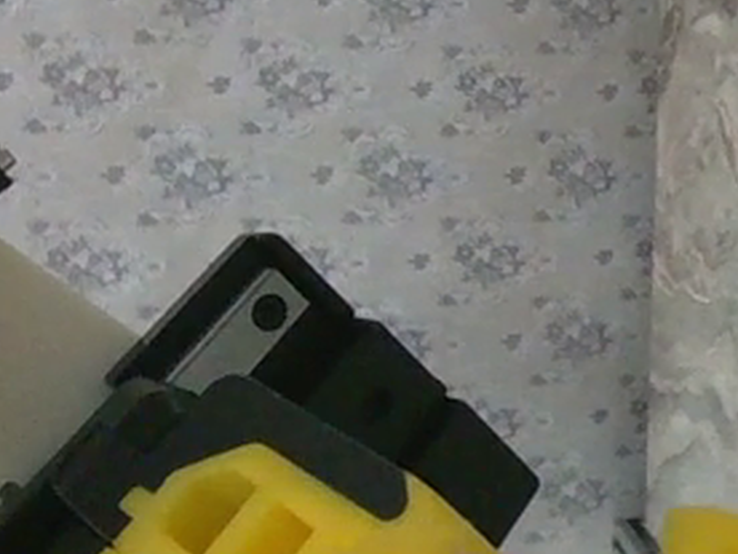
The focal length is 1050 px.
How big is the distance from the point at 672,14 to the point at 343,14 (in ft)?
0.705

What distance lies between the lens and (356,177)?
0.703 metres

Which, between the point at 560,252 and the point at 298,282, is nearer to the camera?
the point at 298,282

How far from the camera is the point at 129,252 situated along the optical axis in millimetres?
704

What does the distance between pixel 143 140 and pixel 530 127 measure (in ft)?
0.825

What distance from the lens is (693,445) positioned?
1.939ft

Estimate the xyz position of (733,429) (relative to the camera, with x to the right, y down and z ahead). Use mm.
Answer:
(191, 81, 535)

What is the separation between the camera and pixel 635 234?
0.720 m

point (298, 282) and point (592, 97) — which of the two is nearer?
point (298, 282)

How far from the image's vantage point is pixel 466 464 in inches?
7.16

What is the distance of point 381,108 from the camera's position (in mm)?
695

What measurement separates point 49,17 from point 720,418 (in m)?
0.469

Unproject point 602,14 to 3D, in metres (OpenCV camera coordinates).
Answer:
(0.159, -0.179, 0.690)

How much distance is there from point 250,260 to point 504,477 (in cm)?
5.7

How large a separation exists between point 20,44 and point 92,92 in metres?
0.051

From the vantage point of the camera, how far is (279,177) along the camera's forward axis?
700 mm

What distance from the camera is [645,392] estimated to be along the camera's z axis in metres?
0.743

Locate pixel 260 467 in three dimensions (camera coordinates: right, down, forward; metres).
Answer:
(-0.012, 0.023, 0.134)

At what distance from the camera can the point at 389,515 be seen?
4.72 inches

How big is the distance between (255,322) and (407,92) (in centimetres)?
53.5
